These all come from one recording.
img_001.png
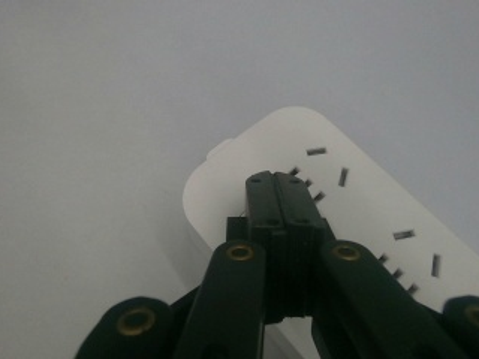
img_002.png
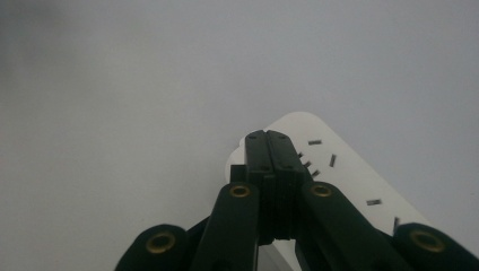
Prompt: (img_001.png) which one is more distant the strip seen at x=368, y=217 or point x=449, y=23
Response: Point x=449, y=23.

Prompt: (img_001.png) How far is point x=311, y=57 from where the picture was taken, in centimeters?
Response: 18.5 centimeters.

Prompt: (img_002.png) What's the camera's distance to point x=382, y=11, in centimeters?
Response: 24.5 centimeters.

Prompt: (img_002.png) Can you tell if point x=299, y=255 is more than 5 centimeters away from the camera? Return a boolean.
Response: True

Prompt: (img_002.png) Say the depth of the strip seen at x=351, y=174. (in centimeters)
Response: 13.0 centimeters.

